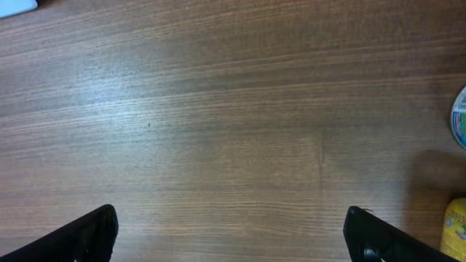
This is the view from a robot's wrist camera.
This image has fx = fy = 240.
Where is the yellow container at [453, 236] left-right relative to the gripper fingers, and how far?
6.8 inches right
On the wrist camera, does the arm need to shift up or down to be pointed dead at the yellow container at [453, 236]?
Down
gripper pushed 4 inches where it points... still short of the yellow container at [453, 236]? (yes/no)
No
